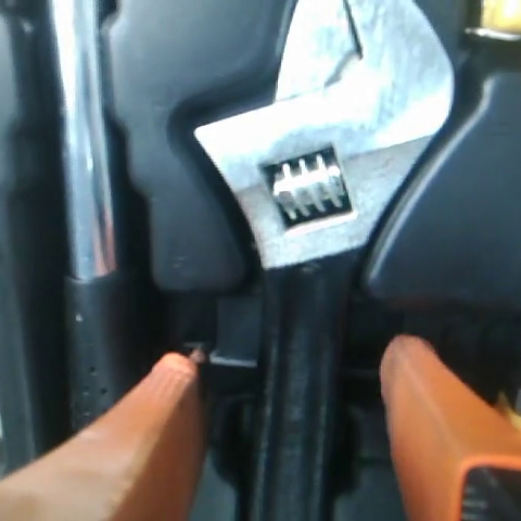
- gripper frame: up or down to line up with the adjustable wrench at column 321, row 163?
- up
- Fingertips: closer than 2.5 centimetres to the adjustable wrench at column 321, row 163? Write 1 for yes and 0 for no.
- 0
